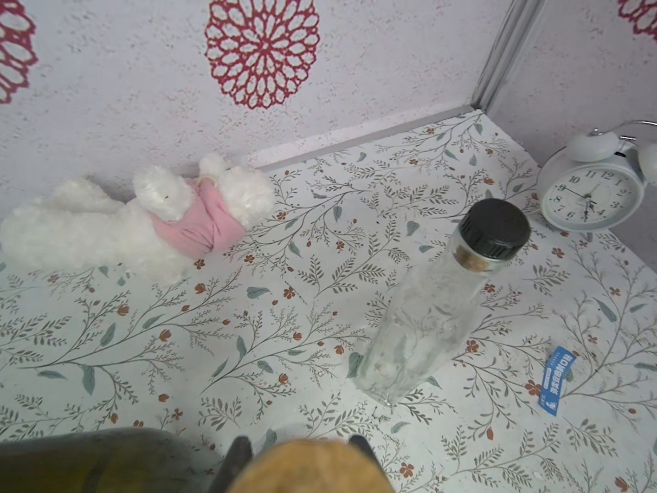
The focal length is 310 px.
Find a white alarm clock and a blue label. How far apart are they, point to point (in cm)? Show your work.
White alarm clock: pixel (595, 177), depth ≈ 40.4 cm
Blue label: pixel (562, 358), depth ≈ 37.5 cm
Gap across the image ≈ 22.4 cm
Depth gap = 40.4 - 37.5 = 2.9 cm
Total distance = sqrt(gap across the image^2 + depth gap^2) = sqrt(22.4^2 + 2.9^2) = 22.6 cm
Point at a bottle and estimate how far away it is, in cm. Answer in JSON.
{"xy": [425, 329], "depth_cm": 21.7}
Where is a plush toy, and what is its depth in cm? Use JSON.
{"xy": [184, 219], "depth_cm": 35.3}
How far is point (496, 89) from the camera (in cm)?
62.5
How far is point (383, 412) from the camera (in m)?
0.353
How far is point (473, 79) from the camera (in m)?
0.638
